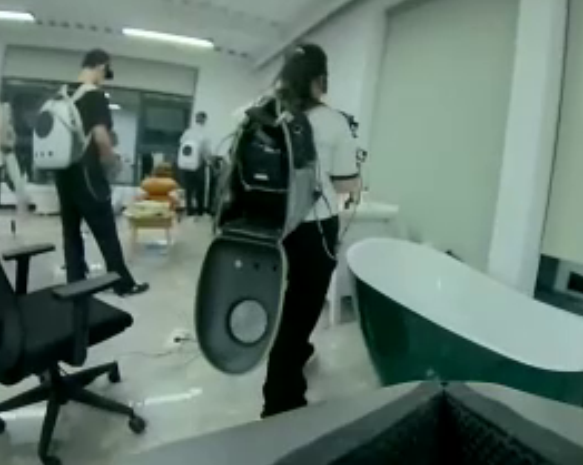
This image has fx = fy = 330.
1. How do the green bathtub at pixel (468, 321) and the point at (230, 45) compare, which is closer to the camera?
The green bathtub at pixel (468, 321) is nearer.
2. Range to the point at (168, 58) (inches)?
Close to 202.0in.
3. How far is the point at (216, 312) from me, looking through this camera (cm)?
About 116.8cm.
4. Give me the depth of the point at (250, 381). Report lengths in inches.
65.3in from the camera.
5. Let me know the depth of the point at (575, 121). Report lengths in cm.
Depth: 116.6cm.
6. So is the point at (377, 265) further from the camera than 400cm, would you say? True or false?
false
